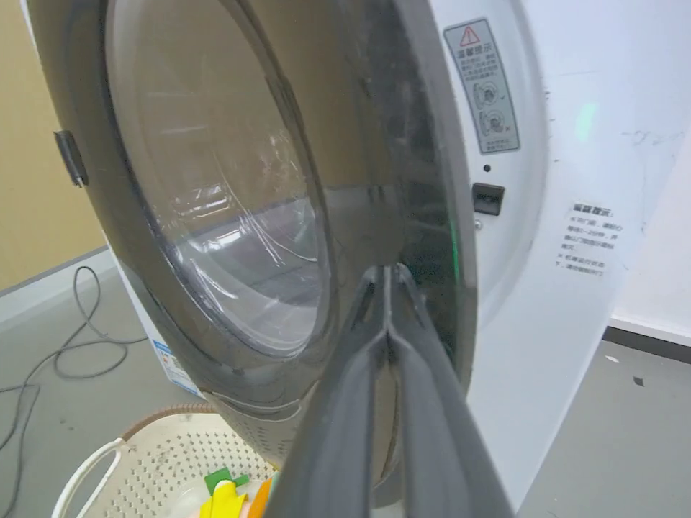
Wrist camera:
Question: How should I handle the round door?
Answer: Hold it by the rim and swing it gently on its hinge without forcing it.

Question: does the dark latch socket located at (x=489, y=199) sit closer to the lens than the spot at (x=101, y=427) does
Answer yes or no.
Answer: Yes.

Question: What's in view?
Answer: There is a white washing machine with its round door open, a white basket with colorful items, a dark cable on a grey floor, and the gripper.

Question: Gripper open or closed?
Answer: The gripper looks closed, with its finger tips together.

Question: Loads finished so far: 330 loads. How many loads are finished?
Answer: 330 loads are finished so far.

